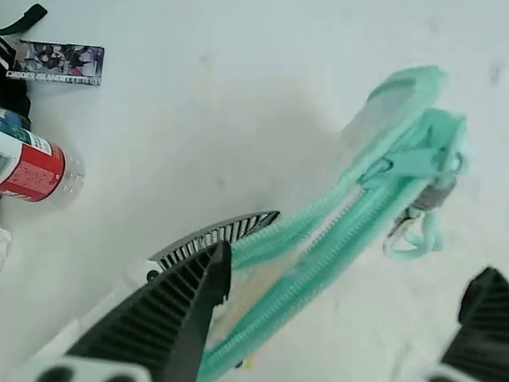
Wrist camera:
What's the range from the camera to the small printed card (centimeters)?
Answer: 44.5 centimetres
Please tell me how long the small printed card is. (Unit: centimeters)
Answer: 9.3 centimetres
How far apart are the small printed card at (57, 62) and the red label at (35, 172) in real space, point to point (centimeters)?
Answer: 15.5 centimetres
